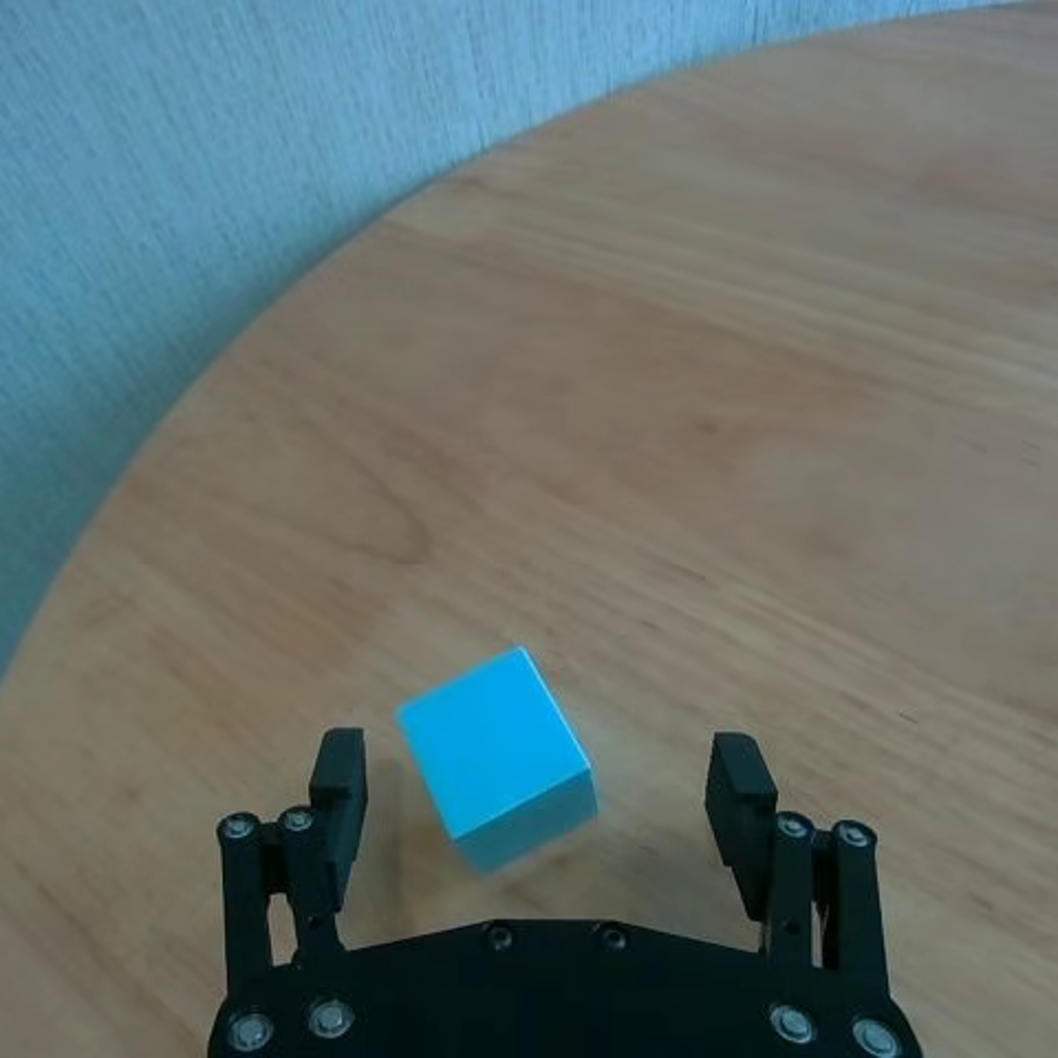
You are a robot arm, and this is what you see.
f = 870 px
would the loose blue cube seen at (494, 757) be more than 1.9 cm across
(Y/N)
Y
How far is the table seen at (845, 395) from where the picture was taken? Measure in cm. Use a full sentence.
From the viewpoint of this photo, the table seen at (845, 395) is 23.9 cm away.
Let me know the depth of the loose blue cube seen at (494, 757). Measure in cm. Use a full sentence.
The loose blue cube seen at (494, 757) appears at a camera distance of 16.7 cm.
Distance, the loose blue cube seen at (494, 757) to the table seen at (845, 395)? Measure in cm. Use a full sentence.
The loose blue cube seen at (494, 757) and the table seen at (845, 395) are 14.6 cm apart.
